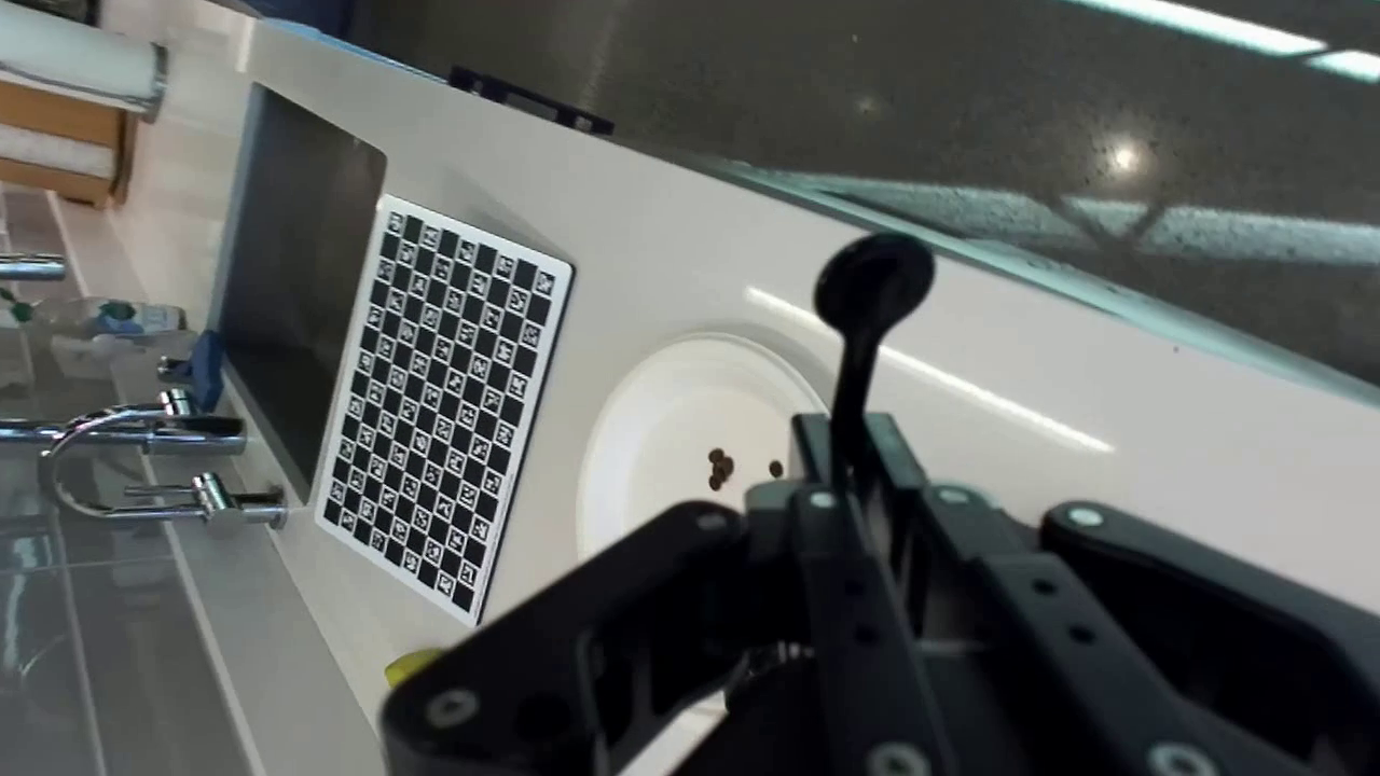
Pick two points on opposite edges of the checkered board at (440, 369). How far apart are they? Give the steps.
Physical span ≈ 29.6 cm
Edge pixels: (387, 570), (478, 230)
Apparent span = √((478 − 387)² + (570 − 230)²) = 352 px
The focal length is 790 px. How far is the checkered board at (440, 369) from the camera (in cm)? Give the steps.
Distance from the camera = focal length × physical span / apparent span = 790 × 29.6 / 352 = 66.4 cm
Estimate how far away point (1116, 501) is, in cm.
30.5
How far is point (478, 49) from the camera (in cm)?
261.8
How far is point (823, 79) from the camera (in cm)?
160.5
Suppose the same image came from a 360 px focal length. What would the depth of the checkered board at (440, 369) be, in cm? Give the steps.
Distance from the camera = focal length × physical span / apparent span = 360 × 29.6 / 352 = 30.3 cm
